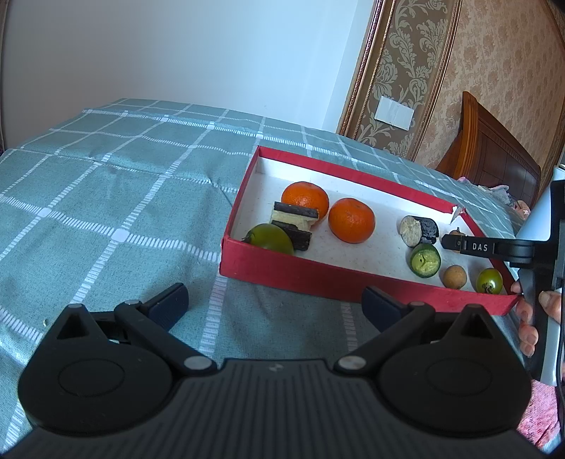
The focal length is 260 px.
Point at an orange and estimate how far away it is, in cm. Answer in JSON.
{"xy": [350, 219], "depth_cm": 22.6}
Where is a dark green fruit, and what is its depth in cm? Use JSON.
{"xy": [267, 236], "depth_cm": 17.3}
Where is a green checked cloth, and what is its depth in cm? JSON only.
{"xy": [116, 204], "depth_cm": 20.8}
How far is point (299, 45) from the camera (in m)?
0.696
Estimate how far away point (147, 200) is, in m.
0.224
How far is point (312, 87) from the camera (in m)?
0.794
